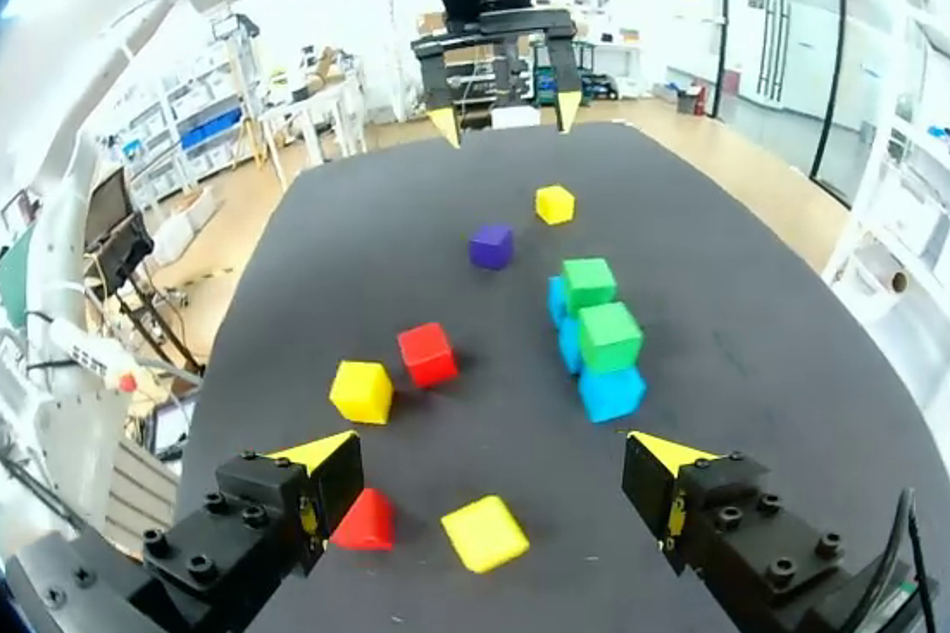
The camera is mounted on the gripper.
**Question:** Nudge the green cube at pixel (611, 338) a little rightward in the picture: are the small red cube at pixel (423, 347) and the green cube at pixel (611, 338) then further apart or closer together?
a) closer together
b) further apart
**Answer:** b

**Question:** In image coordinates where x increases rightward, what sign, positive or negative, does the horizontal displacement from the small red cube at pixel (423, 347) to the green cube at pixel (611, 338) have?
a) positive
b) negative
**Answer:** a

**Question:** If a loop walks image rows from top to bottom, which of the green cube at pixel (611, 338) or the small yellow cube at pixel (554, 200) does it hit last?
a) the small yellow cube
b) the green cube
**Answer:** b

